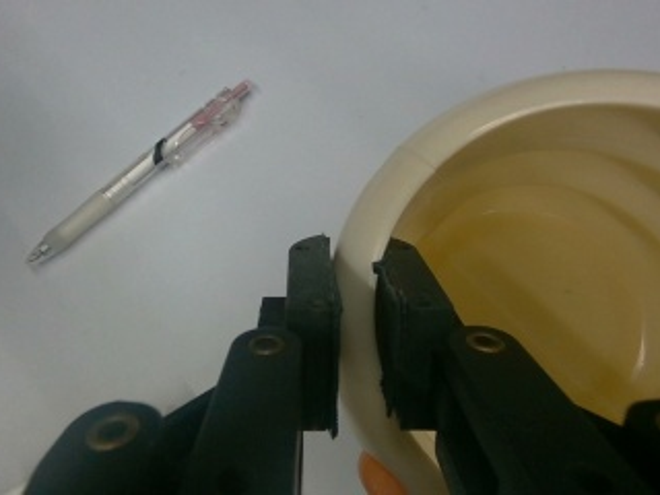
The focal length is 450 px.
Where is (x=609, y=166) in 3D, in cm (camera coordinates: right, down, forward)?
(7.7, -2.3, 12.7)

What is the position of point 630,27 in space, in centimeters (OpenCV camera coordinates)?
(14.5, -10.6, 22.2)

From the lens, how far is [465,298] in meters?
0.164

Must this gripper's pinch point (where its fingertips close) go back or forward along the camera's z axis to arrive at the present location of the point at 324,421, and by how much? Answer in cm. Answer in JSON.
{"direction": "back", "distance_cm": 3.7}

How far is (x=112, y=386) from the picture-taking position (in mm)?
211

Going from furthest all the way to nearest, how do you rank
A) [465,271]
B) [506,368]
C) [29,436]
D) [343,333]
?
[29,436]
[465,271]
[343,333]
[506,368]

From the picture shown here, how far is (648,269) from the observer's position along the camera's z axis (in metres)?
0.144

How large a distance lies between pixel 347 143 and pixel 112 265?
13.6 centimetres

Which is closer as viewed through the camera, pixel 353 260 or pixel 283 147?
pixel 353 260

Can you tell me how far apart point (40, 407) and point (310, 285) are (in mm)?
203

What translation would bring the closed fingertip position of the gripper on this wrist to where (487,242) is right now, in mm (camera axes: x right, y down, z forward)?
(51, -8, 46)

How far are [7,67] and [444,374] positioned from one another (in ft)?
1.048

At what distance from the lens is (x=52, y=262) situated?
23.1 cm

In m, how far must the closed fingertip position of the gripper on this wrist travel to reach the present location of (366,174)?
0.117

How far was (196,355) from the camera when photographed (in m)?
0.210

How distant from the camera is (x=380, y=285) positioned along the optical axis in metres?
0.089

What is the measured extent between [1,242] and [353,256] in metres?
0.234

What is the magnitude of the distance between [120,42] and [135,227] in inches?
4.63

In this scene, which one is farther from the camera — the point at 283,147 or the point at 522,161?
the point at 283,147

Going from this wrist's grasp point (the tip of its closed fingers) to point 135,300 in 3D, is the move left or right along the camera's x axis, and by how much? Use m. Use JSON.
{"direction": "left", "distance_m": 0.101}

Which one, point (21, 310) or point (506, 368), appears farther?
point (21, 310)

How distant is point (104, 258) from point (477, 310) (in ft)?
0.600

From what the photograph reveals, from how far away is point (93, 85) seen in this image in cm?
25.4

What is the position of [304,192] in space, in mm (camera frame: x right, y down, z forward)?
(-13, -27, 223)

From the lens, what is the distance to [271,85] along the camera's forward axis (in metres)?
0.240

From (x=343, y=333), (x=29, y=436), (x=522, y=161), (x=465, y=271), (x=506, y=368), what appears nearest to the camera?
(x=506, y=368)

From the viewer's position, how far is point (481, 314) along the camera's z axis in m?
0.163
